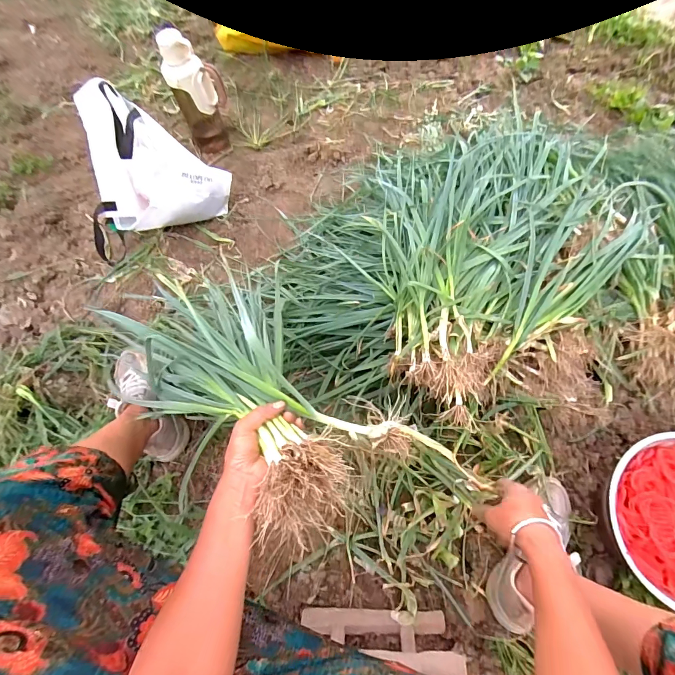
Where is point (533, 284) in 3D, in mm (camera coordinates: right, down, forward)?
(353, -95, 656)

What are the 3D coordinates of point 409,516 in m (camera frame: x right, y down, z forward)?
(0.134, 0.334, 0.677)

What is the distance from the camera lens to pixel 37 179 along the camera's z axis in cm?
110.6

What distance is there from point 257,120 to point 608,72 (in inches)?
49.45

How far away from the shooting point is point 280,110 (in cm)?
120.9

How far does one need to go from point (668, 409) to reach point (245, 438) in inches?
33.09

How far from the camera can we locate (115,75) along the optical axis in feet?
4.232

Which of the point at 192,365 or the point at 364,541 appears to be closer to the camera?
the point at 192,365

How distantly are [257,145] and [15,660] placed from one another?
1200mm

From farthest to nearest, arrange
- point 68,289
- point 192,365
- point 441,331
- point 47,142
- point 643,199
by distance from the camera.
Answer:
point 47,142, point 68,289, point 643,199, point 441,331, point 192,365

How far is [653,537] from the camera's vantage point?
1.808 feet

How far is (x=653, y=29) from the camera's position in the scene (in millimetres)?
1372

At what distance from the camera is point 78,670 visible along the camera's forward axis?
0.304 meters

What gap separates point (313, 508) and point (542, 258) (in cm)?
58.1

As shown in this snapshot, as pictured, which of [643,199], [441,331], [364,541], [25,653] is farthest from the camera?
[643,199]

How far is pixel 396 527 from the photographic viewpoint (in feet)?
2.184

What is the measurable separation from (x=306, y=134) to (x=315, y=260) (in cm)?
51.6

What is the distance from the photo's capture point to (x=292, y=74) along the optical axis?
124.0 centimetres

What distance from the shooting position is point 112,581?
1.140 feet

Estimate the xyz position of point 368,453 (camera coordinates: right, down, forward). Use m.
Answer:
(0.060, 0.226, 0.706)

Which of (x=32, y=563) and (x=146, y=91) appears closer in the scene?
(x=32, y=563)

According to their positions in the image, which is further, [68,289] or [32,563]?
[68,289]

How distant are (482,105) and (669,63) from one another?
753 millimetres
